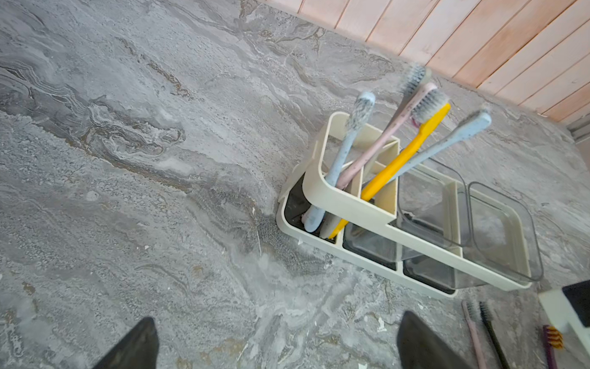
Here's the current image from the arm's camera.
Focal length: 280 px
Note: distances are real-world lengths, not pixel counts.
Input: Give me the direct distance from point column 32, row 199 to point column 365, row 67.
Output: ~0.474 metres
Input: depth from camera for point column 32, row 199
Output: ~0.241 metres
Input: Is point column 580, row 163 or is point column 365, row 67 the farther one from the camera?
Output: point column 580, row 163
Input: Depth ordering question: point column 255, row 199 in front of point column 168, row 261 relative to the camera?
Output: no
Input: Is it the case that point column 523, row 311 lies farther from the camera than point column 176, row 196?
Output: yes
Input: Point column 168, row 261 is how far from point column 176, row 196?
Output: ~0.061 metres
